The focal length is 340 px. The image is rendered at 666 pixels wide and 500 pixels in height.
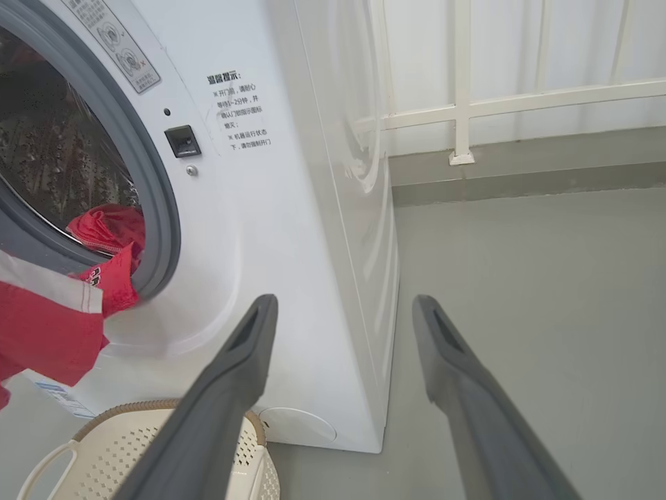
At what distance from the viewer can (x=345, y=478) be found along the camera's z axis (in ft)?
1.478

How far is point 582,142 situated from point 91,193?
119.3 centimetres

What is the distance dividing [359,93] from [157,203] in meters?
0.235

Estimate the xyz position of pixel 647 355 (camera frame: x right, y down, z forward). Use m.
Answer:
(0.475, 0.160, 0.495)

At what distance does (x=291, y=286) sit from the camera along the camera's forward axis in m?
0.287

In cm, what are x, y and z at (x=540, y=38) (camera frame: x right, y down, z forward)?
(50.8, -51.8, 81.1)

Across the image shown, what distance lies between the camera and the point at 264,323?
0.289 feet

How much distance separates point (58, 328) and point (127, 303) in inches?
3.36

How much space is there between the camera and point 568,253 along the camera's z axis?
0.712 m

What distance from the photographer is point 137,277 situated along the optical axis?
351mm

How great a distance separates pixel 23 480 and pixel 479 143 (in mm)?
1309

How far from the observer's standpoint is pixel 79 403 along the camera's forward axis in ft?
1.815

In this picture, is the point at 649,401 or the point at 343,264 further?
the point at 649,401

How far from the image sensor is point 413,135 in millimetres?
1013

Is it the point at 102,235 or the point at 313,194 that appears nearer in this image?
the point at 313,194

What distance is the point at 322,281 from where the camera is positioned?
276 mm

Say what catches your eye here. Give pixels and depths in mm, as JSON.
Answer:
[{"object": "white railing", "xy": [517, 104], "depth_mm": 878}]

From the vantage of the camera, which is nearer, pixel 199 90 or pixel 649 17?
pixel 199 90
